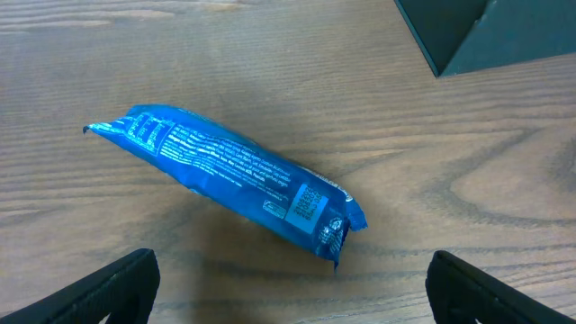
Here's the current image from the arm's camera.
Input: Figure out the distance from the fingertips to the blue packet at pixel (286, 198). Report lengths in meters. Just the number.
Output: 0.071
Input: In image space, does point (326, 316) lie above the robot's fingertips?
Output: no
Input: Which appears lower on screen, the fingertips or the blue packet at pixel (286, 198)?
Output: the fingertips
